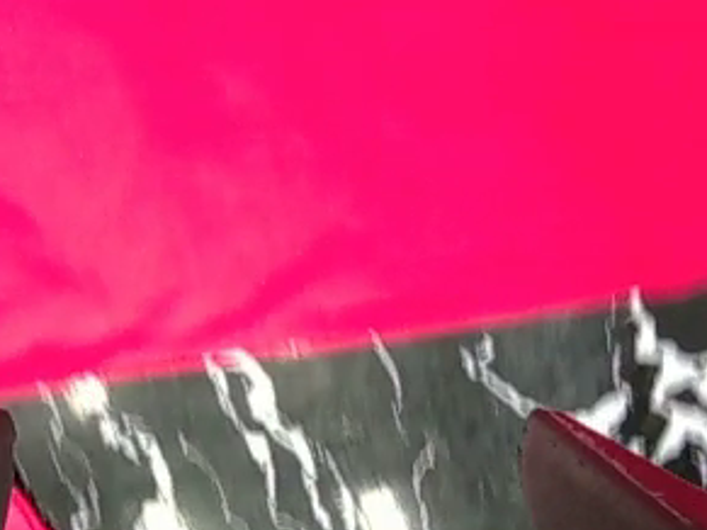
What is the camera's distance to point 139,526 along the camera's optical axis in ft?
1.150

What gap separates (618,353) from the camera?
287mm

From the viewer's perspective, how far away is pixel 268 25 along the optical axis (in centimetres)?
24.9

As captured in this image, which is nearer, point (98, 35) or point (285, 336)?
point (98, 35)

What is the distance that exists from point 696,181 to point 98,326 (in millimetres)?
183

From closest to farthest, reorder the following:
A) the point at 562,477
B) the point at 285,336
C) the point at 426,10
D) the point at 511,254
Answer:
the point at 562,477 < the point at 426,10 < the point at 511,254 < the point at 285,336

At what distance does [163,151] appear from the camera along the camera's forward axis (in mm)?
271

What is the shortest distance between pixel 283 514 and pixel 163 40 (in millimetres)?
173

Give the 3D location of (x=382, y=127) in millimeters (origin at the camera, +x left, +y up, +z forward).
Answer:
(-7, 37, 259)

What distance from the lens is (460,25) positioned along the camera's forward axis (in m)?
0.243

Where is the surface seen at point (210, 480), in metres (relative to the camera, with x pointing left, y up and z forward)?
(0.051, -0.077, 0.334)

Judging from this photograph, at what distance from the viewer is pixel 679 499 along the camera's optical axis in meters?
0.106

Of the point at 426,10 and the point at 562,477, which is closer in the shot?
the point at 562,477

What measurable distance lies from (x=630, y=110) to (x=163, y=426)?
0.182 metres

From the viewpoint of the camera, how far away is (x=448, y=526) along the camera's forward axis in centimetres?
33.0

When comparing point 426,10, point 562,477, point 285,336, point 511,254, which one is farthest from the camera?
point 285,336

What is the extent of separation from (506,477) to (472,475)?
0.011 metres

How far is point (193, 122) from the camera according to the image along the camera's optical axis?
0.265 m

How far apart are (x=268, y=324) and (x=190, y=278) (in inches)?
1.11

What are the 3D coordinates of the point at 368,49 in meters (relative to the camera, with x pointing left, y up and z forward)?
(-0.003, 0.055, 0.249)

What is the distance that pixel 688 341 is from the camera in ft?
0.926

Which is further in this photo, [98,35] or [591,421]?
[591,421]
